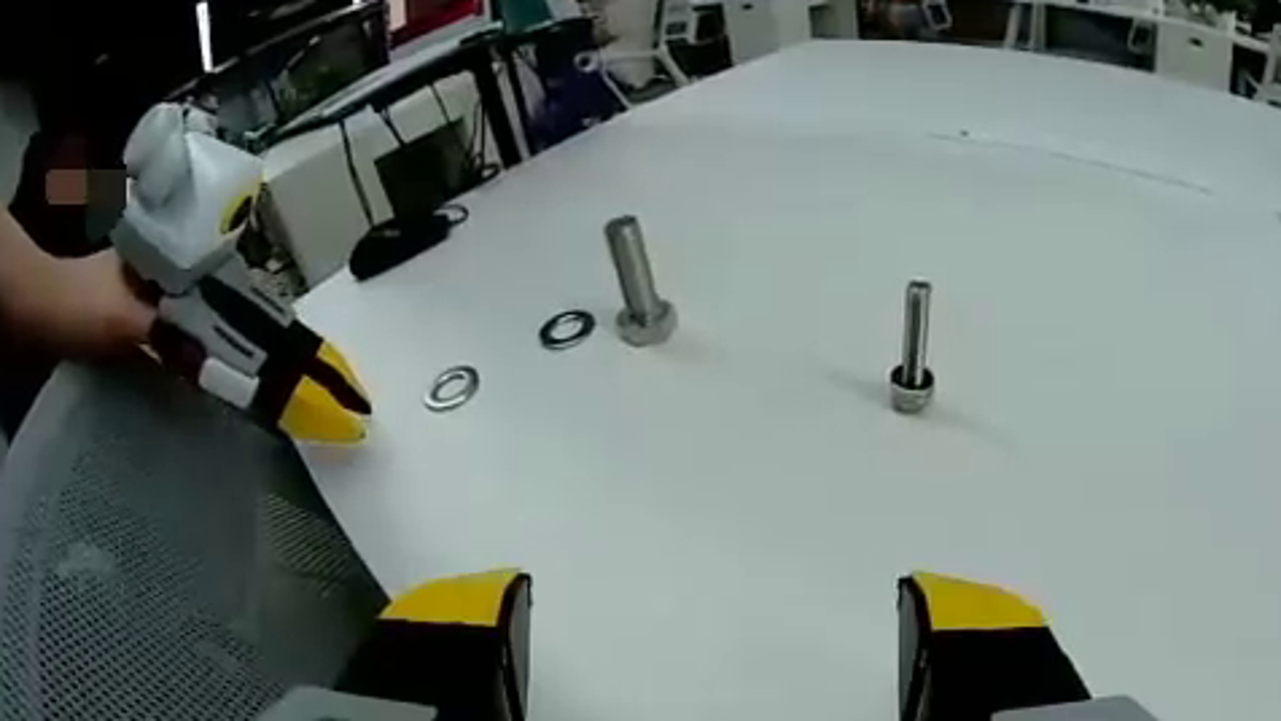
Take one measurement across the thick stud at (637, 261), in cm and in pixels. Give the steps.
Actual size ≈ 6.9 cm
Endpoints: (631, 217), (648, 342)
Apparent size = √((648 - 631)² + (342 - 217)²) = 126 px
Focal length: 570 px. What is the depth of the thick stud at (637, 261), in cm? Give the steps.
Depth = focal length × actual size / apparent size = 570 × 6.9 / 126 = 31.2 cm
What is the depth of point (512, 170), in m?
0.670
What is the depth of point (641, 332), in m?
0.309
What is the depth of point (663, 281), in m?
0.367
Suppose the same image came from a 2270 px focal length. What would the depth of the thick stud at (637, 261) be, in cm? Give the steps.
Depth = focal length × actual size / apparent size = 2270 × 6.9 / 126 = 124.3 cm
